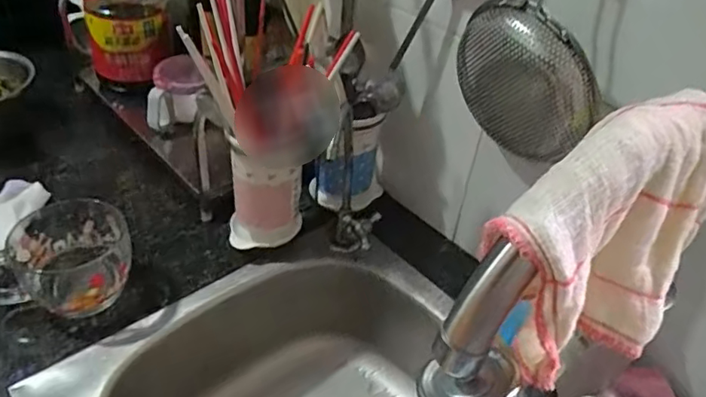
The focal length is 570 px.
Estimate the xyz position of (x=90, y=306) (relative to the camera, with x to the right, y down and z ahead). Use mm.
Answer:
(-260, 106, 562)

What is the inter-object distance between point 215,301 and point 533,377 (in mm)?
430

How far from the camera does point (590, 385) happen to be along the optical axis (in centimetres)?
44.9

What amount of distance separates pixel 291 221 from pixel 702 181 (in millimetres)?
453

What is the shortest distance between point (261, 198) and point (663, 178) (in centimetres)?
44.5

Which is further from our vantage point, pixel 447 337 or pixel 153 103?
pixel 153 103

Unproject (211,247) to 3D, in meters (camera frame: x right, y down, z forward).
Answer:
(-0.168, 0.058, 0.672)

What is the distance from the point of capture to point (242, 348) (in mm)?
674

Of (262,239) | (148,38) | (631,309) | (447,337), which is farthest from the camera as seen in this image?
(148,38)

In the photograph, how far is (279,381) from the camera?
27.60 inches

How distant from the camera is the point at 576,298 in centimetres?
22.2

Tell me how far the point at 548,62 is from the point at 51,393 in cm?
52.5

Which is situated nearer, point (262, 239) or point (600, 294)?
point (600, 294)

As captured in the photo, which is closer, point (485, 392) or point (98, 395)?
point (485, 392)

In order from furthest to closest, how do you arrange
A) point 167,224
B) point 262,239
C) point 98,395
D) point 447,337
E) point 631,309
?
point 167,224 > point 262,239 > point 98,395 > point 631,309 > point 447,337

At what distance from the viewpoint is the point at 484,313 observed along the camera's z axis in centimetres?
23.5

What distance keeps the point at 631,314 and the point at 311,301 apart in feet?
1.455

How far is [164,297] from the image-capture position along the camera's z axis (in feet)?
2.015

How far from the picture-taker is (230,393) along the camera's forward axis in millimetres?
674

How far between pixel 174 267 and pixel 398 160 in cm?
35.3

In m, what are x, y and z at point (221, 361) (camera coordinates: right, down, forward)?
(-0.154, 0.192, 0.670)

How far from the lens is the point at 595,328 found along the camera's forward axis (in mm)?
279

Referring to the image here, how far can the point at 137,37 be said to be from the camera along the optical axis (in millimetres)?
833
